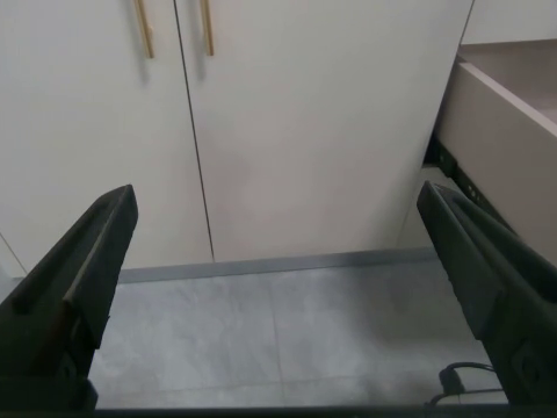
<question>Looking at this photo, what's the depth of point x=163, y=301?
[a] 91.3 cm
[b] 56.8 cm
[c] 35.3 cm
[d] 146.9 cm</question>
<answer>a</answer>
<question>Looking at this photo, what's the depth of point x=309, y=57?
[a] 83.9 cm
[b] 57.4 cm</question>
<answer>b</answer>
<question>Looking at this photo, what's the depth of point x=507, y=153?
[a] 55.2 cm
[b] 91.5 cm</question>
<answer>a</answer>
<question>Looking at this photo, what's the depth of point x=228, y=17?
[a] 51.8 cm
[b] 27.5 cm</question>
<answer>a</answer>
<question>Looking at this photo, what's the depth of point x=281, y=157?
[a] 37.3 cm
[b] 20.1 cm
[c] 10.9 cm
[d] 69.1 cm</question>
<answer>d</answer>
<question>Looking at this photo, what's the depth of point x=463, y=352?
[a] 84.3 cm
[b] 167.6 cm</question>
<answer>a</answer>
